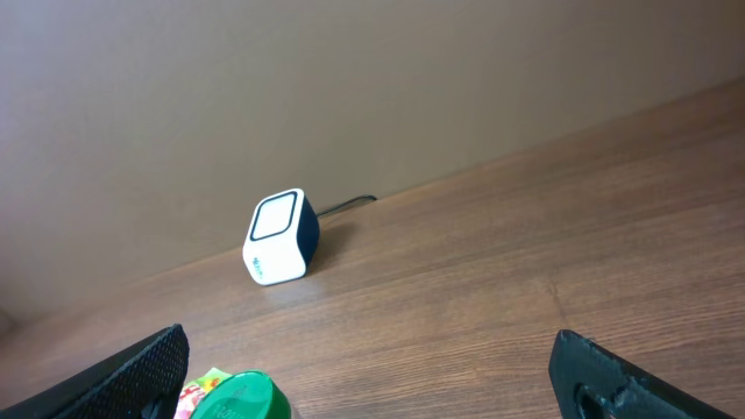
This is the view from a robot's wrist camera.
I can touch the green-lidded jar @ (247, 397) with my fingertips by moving eight centimetres left, fourteen centimetres down and nine centimetres forward.
